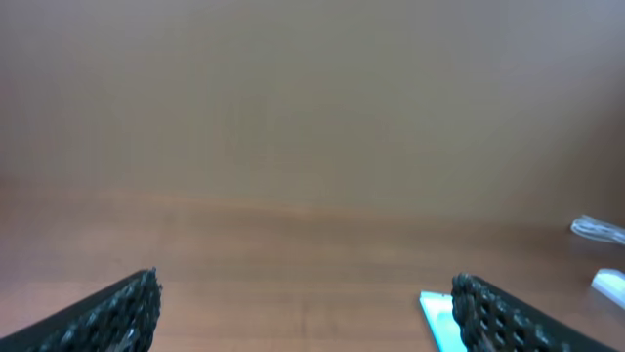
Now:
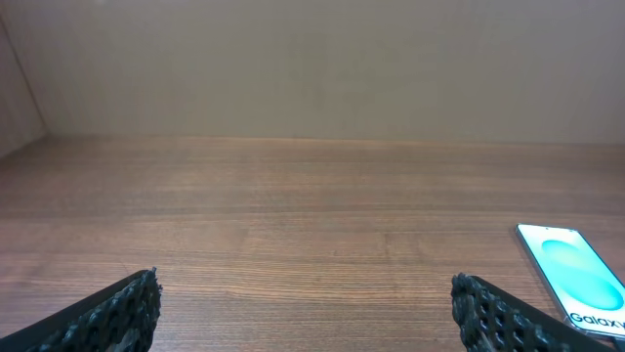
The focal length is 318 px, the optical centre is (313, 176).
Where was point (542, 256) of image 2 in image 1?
[437, 328]
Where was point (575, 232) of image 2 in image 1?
hidden
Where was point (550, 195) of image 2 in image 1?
[447, 268]
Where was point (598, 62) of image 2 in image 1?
[483, 159]
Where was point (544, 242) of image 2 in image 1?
[439, 315]
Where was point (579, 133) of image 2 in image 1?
[473, 214]
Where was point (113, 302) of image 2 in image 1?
on the gripper
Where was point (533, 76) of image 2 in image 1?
[438, 164]
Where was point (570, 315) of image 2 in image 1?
out of view
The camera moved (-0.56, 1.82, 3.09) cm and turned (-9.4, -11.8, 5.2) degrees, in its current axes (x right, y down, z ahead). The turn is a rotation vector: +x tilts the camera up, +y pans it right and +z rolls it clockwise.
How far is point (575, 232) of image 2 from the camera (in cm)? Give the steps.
Same point in image 1: hidden, so can't triangulate
Depth ≈ 37.4 cm
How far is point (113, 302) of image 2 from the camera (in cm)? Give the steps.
Same point in image 1: it moves with the camera, so can't triangulate
Depth ≈ 7.4 cm
